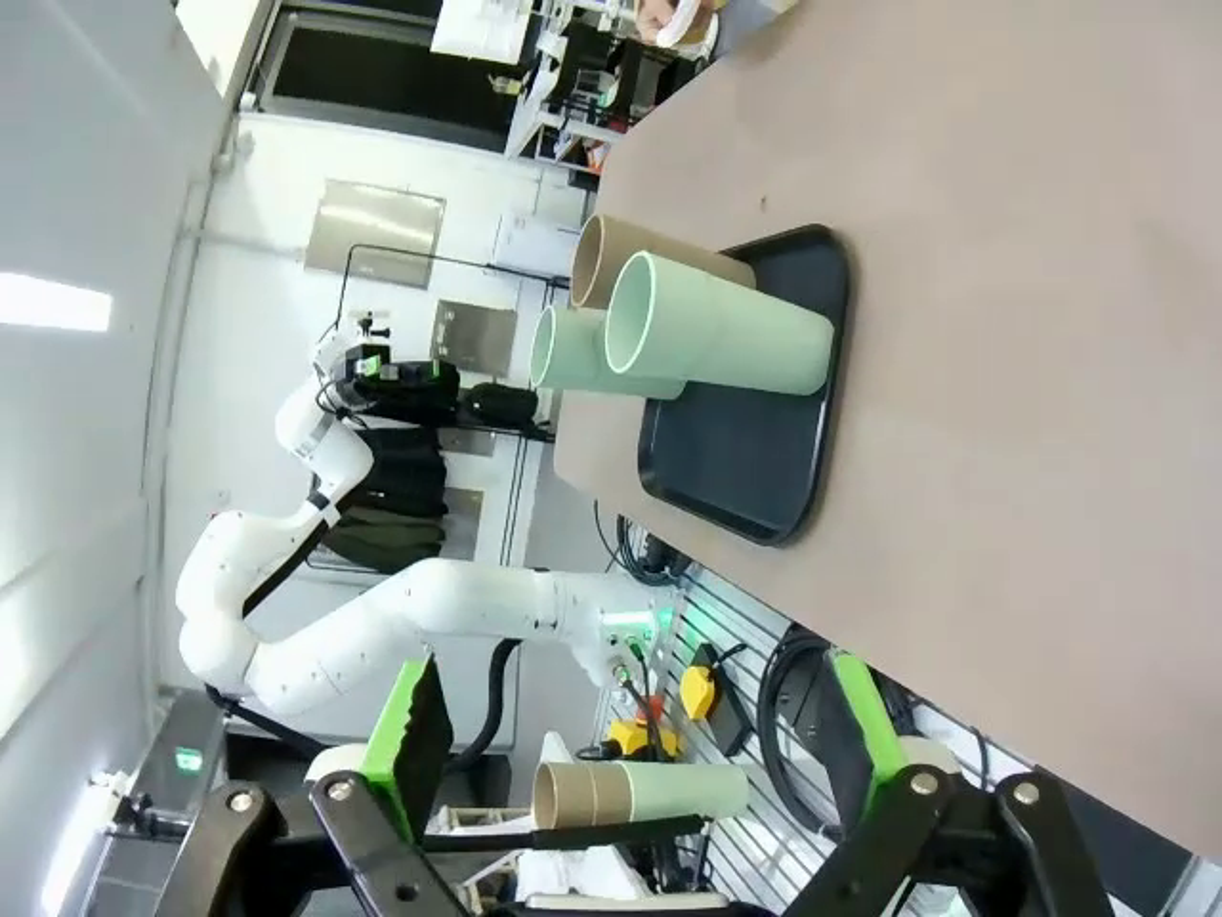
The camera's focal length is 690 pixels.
In this photo, of the brown cup located at (608,239) and the mint cup located at (680,323), the one closer to the camera is the mint cup.
To fit around the mint cup located at (680,323), the fingers should spread 7 centimeters.
Measured point to point, the mint cup located at (680,323) and the tray located at (736,457) are 21 centimeters apart.
From the lens, the tray located at (736,457) is about 62 centimeters away.
The longest visible dimension of the mint cup located at (680,323) is 17 centimeters.
